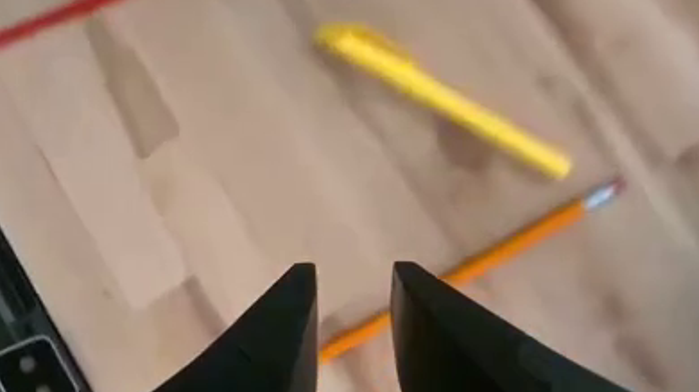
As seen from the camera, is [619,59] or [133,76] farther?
[133,76]

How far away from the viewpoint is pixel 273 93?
0.995ft

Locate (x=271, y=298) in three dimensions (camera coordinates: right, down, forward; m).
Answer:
(-0.012, 0.015, 0.088)

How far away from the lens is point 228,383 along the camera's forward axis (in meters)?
0.06

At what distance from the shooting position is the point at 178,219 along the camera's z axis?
315mm

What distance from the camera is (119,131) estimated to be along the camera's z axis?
1.044 feet

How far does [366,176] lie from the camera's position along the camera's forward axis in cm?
29.7

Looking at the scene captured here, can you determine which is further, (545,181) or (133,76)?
(133,76)

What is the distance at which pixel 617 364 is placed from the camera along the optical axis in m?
0.28

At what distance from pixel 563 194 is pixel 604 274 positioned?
1.65 inches

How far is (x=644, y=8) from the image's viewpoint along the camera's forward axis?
0.27 m

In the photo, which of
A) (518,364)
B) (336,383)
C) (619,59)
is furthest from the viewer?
(336,383)

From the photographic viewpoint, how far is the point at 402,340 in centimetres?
9.6

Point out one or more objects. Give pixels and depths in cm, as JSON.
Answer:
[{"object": "yellow pen", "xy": [440, 97], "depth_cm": 28.1}]

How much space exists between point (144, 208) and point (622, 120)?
0.25 metres

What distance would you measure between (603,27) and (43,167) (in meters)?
0.31

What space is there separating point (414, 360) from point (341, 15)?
0.24m

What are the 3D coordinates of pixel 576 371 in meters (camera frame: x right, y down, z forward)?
(0.026, 0.020, 0.069)
